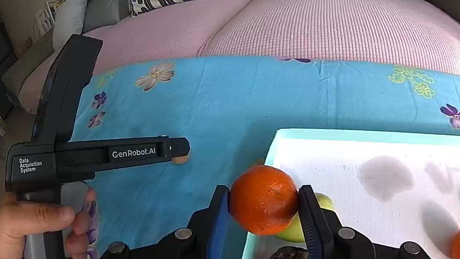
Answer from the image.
If this photo were rotated 180 degrees, which side would the tray near (390, 136) be on, right or left? Left.
Want the tray near (390, 136) closer to the image centre? Push it from which side, left or right? Right.
